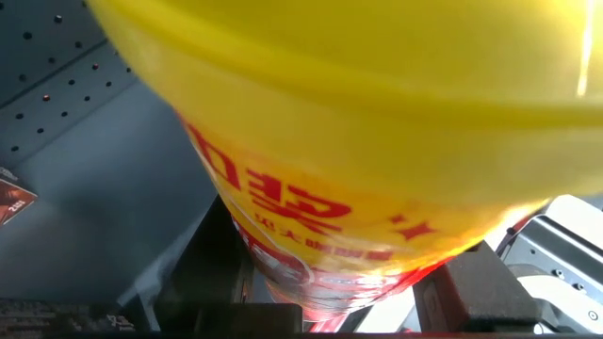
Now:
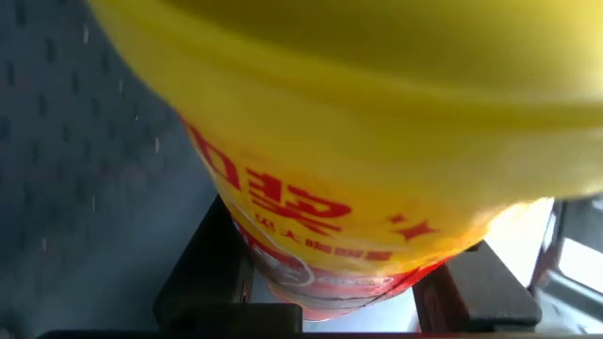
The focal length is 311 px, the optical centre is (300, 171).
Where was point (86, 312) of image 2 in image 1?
[81, 169]
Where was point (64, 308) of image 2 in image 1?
[63, 163]
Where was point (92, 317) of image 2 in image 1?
[87, 174]
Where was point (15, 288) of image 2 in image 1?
[22, 136]
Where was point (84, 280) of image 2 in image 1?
[82, 143]
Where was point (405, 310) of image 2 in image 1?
hidden
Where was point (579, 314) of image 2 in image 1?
[553, 260]
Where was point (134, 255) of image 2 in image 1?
[129, 129]
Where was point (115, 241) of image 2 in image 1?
[113, 116]
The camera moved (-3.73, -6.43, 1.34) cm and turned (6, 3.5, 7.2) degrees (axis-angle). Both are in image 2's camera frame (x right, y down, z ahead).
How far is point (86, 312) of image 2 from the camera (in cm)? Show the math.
In image 1: (81, 169)
Lens distortion: small
Without the rotation = (81, 169) rotated by (-6, -3.5, -7.2) degrees = (53, 233)
Shift in y = 233 - 312 = -79 px
Pixels from centre = 233 - 171 = 62 px
Depth = (focal length * move down - pixels from centre * move ahead) / shift = (311 * (-6.43) - 62 * 1.34) / (-79) = (-1999.73 - 83.08) / (-79) = -2082.81 / (-79) = 26.4 cm
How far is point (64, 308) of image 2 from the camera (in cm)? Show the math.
In image 1: (63, 163)
Lens distortion: small
Without the rotation = (63, 163) rotated by (-6, -3.5, -7.2) degrees = (32, 229)
Shift in y = 229 - 308 = -79 px
Pixels from centre = 229 - 171 = 58 px
Depth = (focal length * move down - pixels from centre * move ahead) / shift = (311 * (-6.43) - 58 * 1.34) / (-79) = (-1999.73 - 77.72) / (-79) = -2077.45 / (-79) = 26.3 cm
